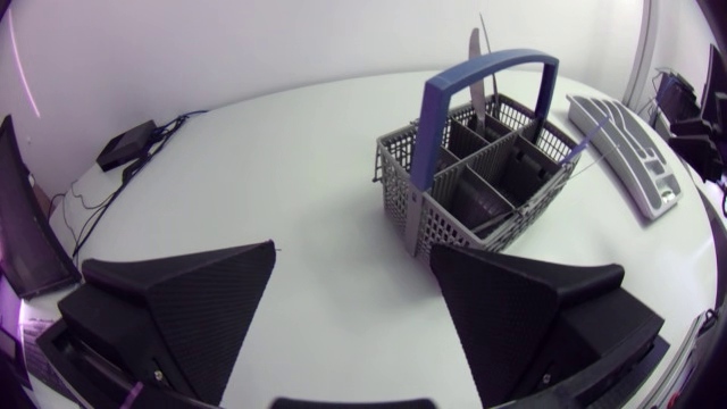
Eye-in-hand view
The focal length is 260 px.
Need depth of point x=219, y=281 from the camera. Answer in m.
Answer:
0.064 metres
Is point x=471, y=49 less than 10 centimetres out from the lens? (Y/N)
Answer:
N
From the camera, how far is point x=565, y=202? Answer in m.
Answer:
0.306 metres
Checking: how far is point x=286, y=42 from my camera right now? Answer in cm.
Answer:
56.7 centimetres
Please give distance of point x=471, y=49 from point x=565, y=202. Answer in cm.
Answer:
27.5 centimetres
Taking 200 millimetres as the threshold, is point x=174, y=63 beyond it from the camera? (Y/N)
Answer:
Y
